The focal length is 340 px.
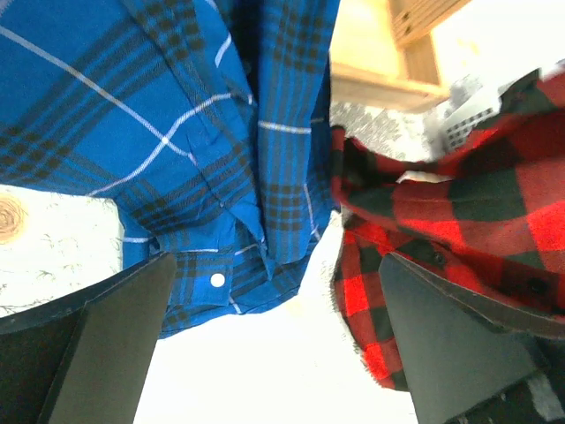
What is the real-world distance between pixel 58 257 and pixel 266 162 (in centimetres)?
17.7

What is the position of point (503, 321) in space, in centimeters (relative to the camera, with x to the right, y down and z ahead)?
(4.9, 2.3, 7.6)

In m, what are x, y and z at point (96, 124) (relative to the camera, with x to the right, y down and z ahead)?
(-0.109, -0.054, 0.197)

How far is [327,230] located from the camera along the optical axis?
390 millimetres

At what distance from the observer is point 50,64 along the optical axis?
0.157 meters

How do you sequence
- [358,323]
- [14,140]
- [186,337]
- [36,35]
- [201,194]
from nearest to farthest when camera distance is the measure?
[36,35] < [14,140] < [201,194] < [186,337] < [358,323]

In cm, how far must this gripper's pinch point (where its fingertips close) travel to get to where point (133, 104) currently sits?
13.0

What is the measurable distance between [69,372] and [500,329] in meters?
0.094

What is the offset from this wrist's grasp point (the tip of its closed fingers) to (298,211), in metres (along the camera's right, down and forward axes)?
(0.015, -0.023, 0.129)

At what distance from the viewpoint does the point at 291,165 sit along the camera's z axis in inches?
10.34

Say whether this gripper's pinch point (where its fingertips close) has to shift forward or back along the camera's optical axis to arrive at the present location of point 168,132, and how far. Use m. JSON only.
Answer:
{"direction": "forward", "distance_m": 0.080}

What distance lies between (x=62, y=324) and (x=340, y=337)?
33.7 cm

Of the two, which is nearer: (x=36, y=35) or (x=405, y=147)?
(x=36, y=35)

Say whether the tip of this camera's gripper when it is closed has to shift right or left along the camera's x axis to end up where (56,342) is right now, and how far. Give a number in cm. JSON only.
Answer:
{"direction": "left", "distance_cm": 4.5}

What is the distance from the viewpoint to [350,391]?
36.9 cm

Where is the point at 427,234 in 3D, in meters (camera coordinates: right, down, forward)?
(0.114, 0.014, 0.271)

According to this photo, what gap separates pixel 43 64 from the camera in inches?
6.09

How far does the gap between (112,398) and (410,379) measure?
0.312 feet

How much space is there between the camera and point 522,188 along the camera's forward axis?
221mm

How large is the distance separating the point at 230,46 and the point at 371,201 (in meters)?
0.169

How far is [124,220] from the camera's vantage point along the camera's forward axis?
270 mm

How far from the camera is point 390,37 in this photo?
1.615 ft

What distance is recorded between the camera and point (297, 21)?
0.775 feet

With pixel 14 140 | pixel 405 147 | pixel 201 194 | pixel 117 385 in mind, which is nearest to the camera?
pixel 117 385

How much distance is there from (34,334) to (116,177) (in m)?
0.190

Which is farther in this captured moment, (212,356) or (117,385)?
(212,356)
